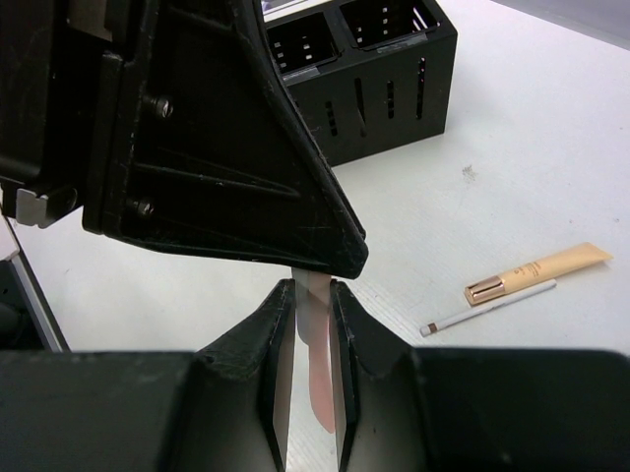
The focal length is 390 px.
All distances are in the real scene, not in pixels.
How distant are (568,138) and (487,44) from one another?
0.177 m

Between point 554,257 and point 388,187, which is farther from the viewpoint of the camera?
point 388,187

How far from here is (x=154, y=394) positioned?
32 mm

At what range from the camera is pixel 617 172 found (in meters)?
0.382

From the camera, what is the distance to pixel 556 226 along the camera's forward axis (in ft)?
1.204

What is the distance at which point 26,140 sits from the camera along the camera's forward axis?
0.088 metres

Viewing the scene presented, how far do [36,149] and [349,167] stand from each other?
14.98 inches

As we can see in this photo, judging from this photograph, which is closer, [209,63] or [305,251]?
[209,63]

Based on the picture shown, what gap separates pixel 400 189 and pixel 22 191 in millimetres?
373

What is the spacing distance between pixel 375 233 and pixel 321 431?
19.2 cm

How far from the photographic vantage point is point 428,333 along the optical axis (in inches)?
13.40

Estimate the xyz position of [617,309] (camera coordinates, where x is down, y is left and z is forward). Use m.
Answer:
(0.063, -0.258, 0.323)

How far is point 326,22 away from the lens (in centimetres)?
38.1

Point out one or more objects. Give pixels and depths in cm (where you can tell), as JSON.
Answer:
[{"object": "thin stick", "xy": [313, 343], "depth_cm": 15.8}, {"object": "black mesh box", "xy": [364, 79]}]

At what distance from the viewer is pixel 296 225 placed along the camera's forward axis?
12.4cm

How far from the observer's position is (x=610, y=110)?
0.418 m

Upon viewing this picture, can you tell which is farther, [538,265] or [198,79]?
[538,265]

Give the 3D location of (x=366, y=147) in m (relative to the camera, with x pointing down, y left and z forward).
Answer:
(-0.098, -0.062, 0.435)
